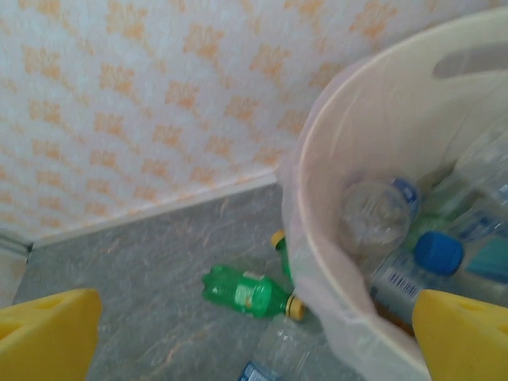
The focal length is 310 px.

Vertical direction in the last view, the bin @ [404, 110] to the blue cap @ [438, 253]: down.
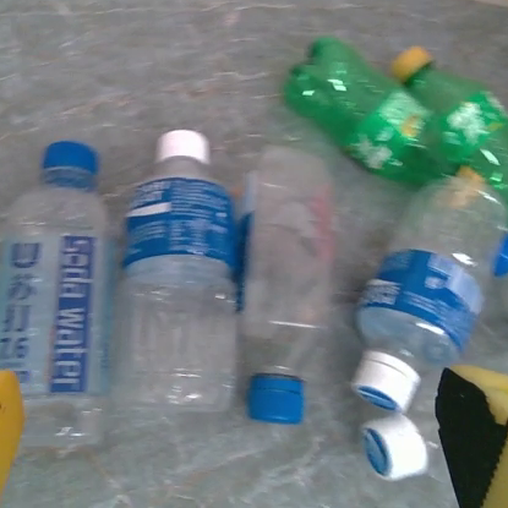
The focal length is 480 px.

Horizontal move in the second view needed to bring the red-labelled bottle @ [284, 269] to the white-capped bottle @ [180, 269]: left.
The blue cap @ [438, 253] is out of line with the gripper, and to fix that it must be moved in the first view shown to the left.
